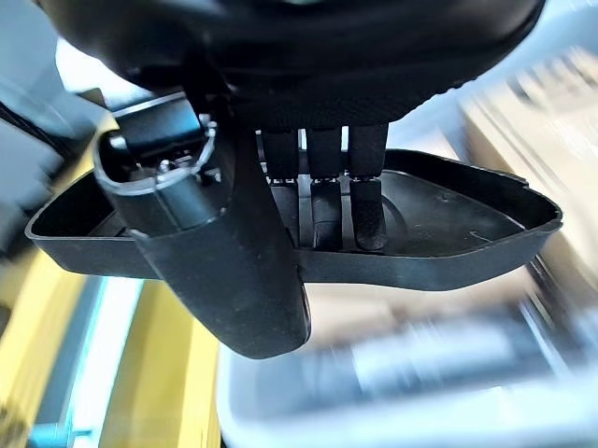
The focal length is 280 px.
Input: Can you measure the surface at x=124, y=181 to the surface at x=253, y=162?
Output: roughly 1.1 inches
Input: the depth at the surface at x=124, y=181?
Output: roughly 2.2 inches
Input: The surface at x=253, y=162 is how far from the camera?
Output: roughly 2.7 inches
